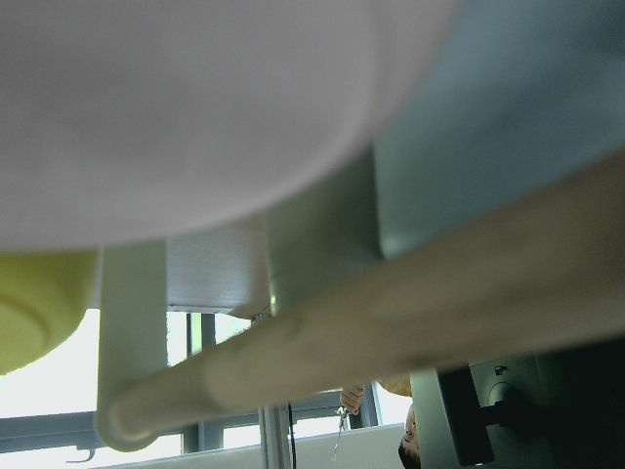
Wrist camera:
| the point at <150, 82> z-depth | 7cm |
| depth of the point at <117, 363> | 13cm |
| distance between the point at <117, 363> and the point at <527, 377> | 50cm |
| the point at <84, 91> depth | 7cm |
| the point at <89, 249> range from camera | 8cm |
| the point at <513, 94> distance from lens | 9cm |
